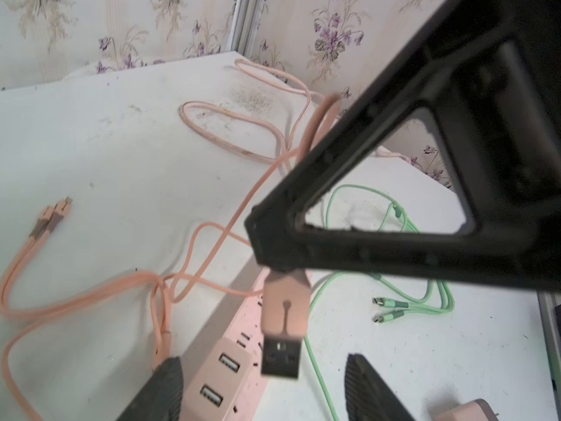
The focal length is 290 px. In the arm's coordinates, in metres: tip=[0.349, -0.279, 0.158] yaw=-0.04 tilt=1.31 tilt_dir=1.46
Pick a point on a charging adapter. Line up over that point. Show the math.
Charging adapter: at (209, 399)
Going straight down, the gripper lands at: (267, 369)
Offset right in the image ≈ -0.009 m
Offset up in the image ≈ 0.014 m (measured in the arm's xy plane; from this camera angle, the point appears below the landing spot)
Image right, in the arm's axes = (cos(yaw), sin(yaw)) = (cos(-0.04), sin(-0.04)) = (0.999, -0.040)
Image up, in the arm's axes = (-sin(yaw), cos(yaw)) = (0.040, 0.999)
Move = offset right × image right + offset up × image up = -0.009 × (0.999, -0.040) + 0.014 × (0.040, 0.999) = (-0.008, 0.014) m
Target = tip + move = (0.349, -0.279) + (-0.008, 0.014) = (0.341, -0.265) m
Length of the move = √((-0.008)² + 0.014²) = 0.016 m
Lined up already (within 0.02 m)? 0.016 < 0.02, so yes
